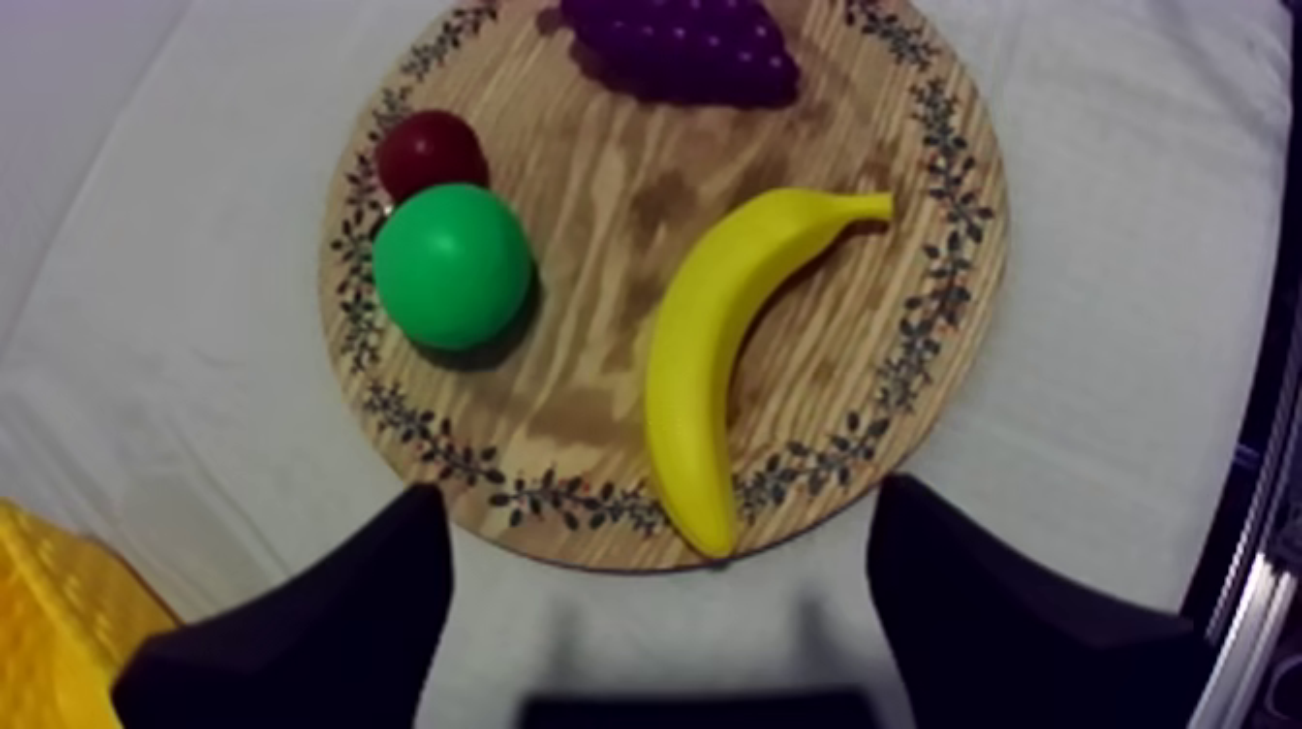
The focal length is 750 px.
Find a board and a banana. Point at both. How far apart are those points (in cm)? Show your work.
Board: at (601, 233), depth ≈ 35.0 cm
Banana: at (721, 359), depth ≈ 29.3 cm
Gap in the image plane ≈ 7.9 cm
Depth gap = 35.0 - 29.3 = 5.7 cm
Straight-line distance = √(gap in the image plane² + depth gap²) = √(7.9² + 5.7²) = 9.7 cm
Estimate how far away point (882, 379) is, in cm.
29.0
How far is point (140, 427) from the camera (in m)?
0.394
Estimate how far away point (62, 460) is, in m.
0.404
